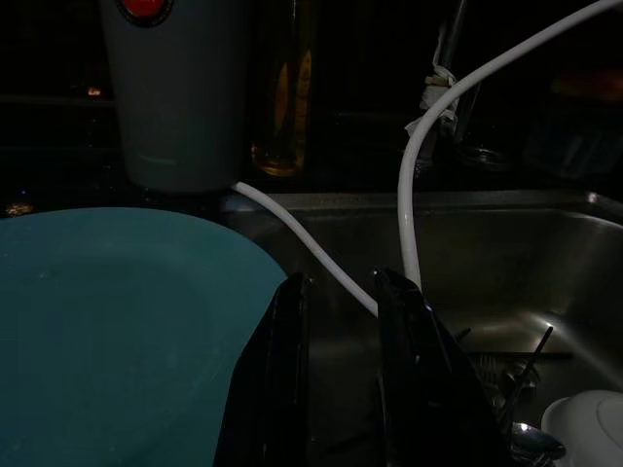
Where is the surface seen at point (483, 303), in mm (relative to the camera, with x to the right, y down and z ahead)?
(251, 106, 573)

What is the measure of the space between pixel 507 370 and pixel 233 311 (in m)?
0.470

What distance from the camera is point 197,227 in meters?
0.261

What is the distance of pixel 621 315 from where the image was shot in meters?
0.514

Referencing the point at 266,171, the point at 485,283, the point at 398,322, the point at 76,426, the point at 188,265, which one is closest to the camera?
the point at 398,322

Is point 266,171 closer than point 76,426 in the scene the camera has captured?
No

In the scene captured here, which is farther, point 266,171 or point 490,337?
point 490,337

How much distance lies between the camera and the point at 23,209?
299 millimetres

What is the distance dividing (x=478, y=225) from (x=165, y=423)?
1.464 feet

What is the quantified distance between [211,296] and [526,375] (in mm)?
445

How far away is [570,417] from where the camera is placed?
439 mm

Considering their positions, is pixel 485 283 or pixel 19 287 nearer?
pixel 19 287

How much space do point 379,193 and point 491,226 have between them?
0.539 feet

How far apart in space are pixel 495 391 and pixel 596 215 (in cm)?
27.5

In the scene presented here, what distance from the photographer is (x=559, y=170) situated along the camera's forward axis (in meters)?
0.556

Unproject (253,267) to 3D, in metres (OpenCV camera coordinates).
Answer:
(-0.034, 0.022, 0.234)

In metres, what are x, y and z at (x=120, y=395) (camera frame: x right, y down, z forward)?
(-0.076, 0.066, 0.157)

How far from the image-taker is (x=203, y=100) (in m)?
0.320

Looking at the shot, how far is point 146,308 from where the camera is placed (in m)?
0.210

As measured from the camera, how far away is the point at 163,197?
34.7cm

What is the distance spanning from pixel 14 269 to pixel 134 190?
0.145 metres

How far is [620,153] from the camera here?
560 millimetres

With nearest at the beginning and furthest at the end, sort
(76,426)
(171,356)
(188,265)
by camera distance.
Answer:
(76,426) < (171,356) < (188,265)
